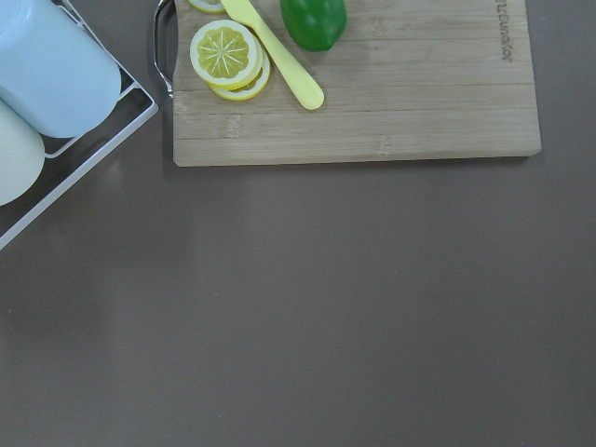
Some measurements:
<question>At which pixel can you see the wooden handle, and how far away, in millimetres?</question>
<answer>I can't tell, because I don't see any wooden handle.</answer>
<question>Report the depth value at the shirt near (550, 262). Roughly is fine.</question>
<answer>I'd need a view that shows the shirt, and this one doesn't.</answer>
